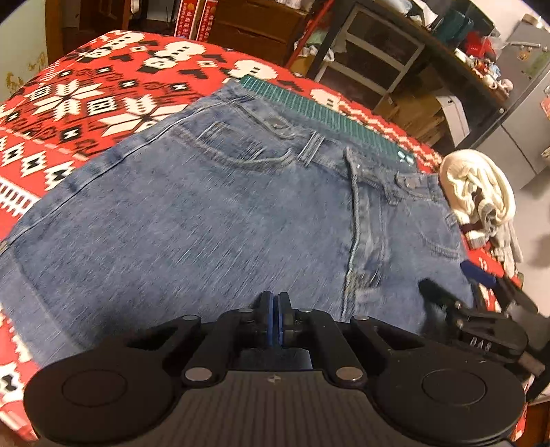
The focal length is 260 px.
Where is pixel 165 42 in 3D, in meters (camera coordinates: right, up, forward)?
(-0.189, 0.339, 0.313)

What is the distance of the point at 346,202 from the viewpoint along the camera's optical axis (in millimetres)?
233

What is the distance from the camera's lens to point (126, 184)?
171mm

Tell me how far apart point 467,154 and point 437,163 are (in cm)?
9.4

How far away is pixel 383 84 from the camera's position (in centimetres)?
125.5

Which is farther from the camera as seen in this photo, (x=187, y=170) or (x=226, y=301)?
(x=187, y=170)

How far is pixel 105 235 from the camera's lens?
148 millimetres

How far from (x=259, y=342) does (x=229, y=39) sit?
154.9 centimetres

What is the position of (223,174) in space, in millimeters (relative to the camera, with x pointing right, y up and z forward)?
(-42, 54, 202)

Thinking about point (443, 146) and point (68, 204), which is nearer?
point (68, 204)

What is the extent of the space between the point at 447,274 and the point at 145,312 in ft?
0.978

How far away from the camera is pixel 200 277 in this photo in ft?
0.522

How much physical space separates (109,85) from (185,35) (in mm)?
1484

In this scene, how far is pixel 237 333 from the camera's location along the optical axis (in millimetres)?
92

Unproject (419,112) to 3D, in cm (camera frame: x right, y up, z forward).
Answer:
(78.6, 69.3, 110.9)

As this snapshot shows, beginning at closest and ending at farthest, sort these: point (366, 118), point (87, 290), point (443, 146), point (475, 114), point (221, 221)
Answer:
point (87, 290)
point (221, 221)
point (366, 118)
point (475, 114)
point (443, 146)

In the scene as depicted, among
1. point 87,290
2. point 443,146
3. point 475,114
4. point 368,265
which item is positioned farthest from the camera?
point 443,146

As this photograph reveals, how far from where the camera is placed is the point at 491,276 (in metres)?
0.228

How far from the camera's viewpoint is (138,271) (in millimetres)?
146

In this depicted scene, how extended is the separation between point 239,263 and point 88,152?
0.175m

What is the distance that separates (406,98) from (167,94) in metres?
1.463

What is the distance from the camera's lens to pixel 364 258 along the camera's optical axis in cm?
20.6

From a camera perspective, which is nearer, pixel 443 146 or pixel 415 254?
pixel 415 254
